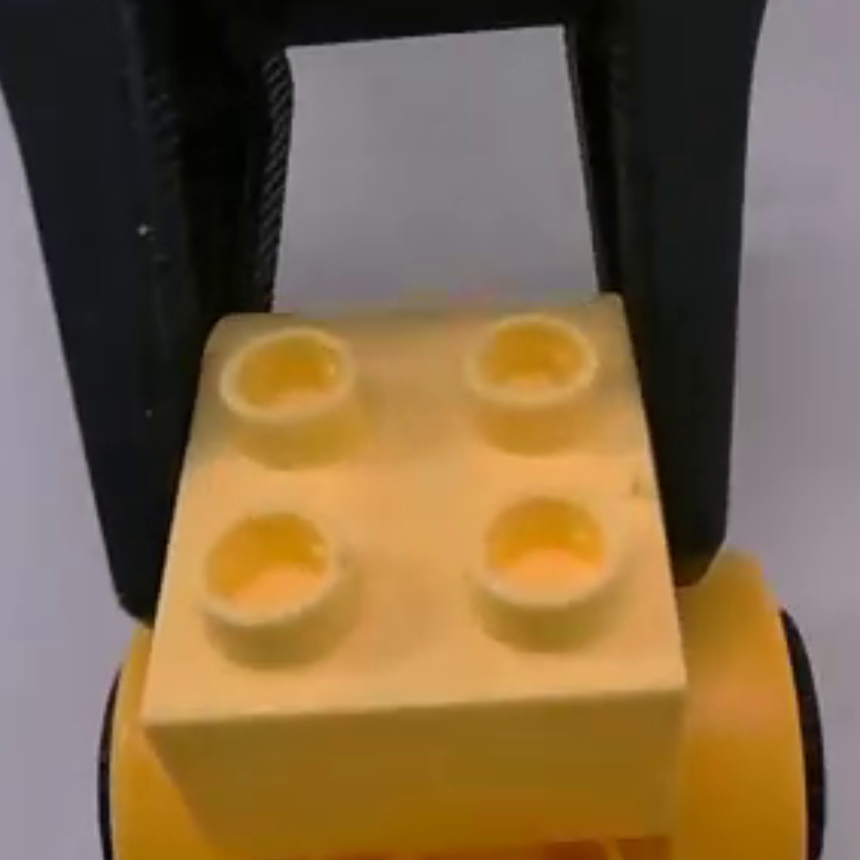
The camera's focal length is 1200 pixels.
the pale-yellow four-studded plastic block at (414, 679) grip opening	33 mm
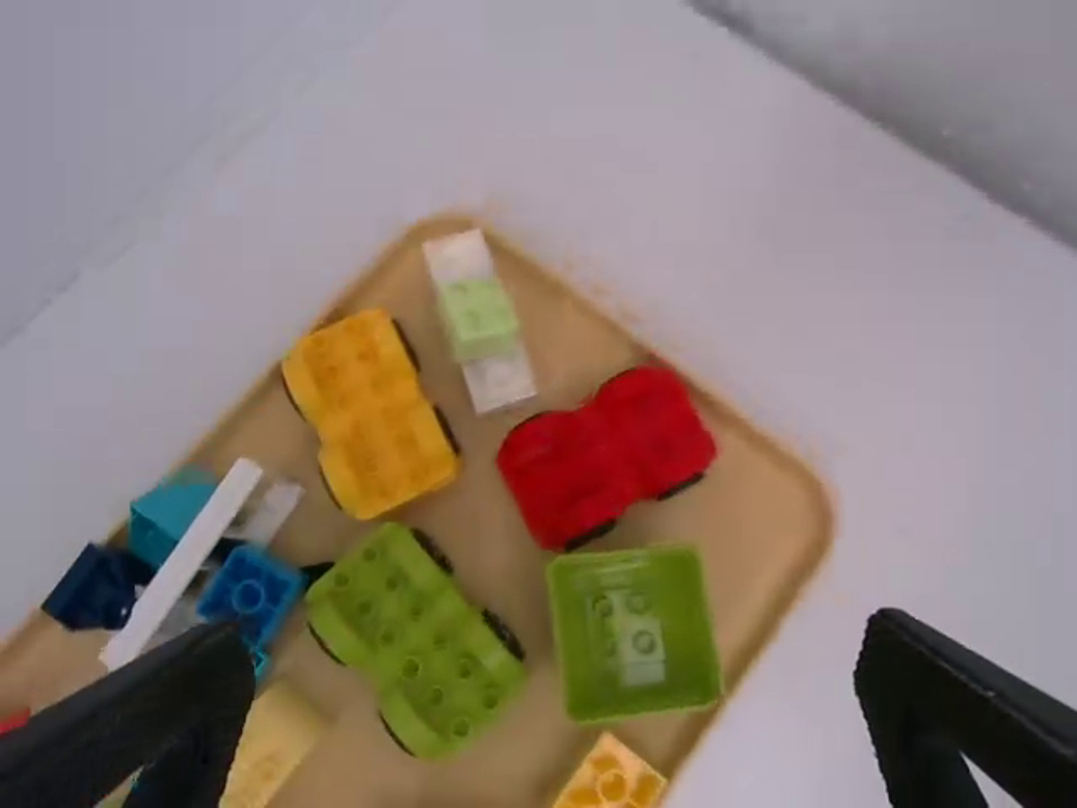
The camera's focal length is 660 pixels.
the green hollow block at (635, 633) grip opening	66 mm
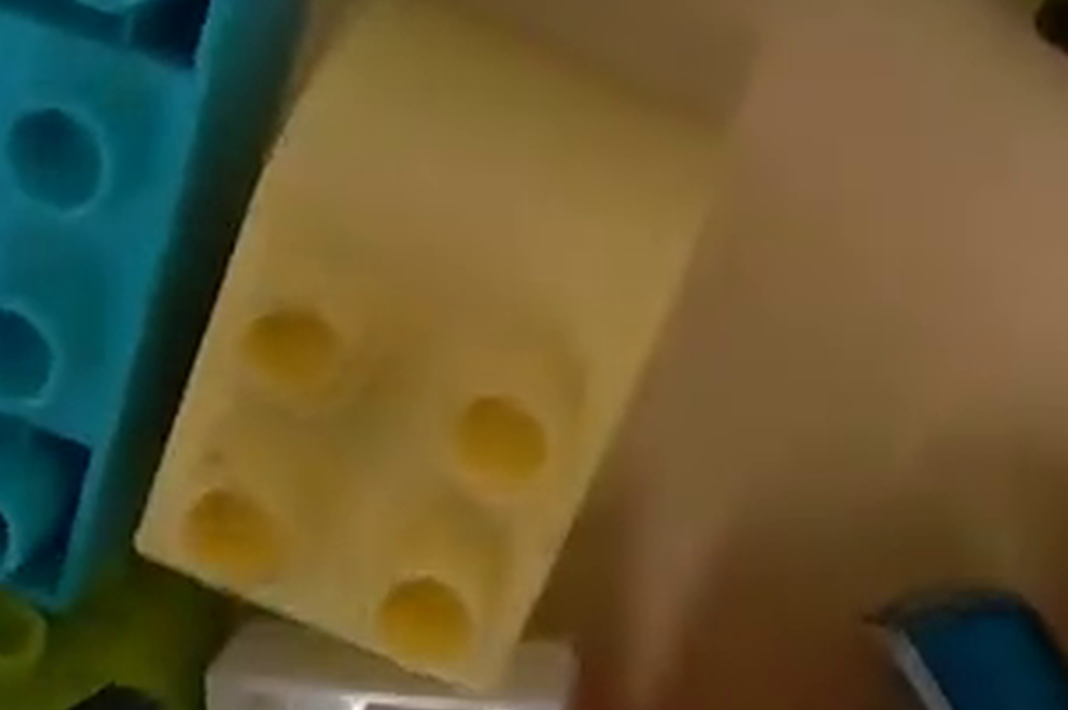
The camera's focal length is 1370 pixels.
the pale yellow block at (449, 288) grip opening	32 mm
